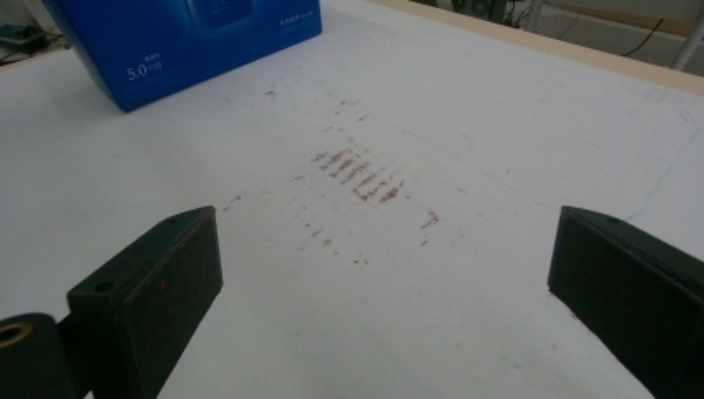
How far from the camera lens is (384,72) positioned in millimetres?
360

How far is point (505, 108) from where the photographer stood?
0.30m

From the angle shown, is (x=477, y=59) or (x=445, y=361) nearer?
(x=445, y=361)

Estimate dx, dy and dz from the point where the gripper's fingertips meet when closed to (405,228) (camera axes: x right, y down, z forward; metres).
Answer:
(0.025, 0.012, 0.113)

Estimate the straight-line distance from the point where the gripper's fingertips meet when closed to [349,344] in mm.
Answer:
97

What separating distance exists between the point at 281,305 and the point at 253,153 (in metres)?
0.14

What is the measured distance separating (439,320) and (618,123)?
227 mm

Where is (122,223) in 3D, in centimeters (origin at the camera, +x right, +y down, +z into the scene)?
(-16.8, 1.8, 26.3)

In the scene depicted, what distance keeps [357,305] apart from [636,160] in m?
0.23

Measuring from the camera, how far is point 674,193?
236mm

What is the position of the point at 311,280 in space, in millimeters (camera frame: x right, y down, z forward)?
(-23, 47, 208)

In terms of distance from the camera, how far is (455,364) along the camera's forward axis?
17.2 centimetres

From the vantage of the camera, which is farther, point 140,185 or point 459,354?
point 140,185

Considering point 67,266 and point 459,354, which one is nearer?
point 459,354

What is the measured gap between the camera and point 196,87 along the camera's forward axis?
14.97 inches

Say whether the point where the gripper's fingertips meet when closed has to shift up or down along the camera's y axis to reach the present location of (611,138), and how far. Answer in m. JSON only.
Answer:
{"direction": "up", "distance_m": 0.053}

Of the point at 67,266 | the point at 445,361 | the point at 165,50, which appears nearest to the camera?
the point at 445,361

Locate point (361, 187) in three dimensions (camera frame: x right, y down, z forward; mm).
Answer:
(7, -9, 253)

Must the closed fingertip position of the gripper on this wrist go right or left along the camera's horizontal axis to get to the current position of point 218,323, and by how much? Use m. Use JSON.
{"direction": "left", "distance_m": 0.082}

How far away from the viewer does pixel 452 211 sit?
0.23 meters

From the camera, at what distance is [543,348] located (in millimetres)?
173

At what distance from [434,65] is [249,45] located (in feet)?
0.66

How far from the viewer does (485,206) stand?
234mm

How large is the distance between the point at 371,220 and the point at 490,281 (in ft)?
0.26

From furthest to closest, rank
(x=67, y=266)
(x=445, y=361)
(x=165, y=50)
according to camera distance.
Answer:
(x=165, y=50), (x=67, y=266), (x=445, y=361)

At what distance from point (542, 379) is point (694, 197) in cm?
17.4

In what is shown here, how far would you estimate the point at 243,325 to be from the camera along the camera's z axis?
0.20 metres
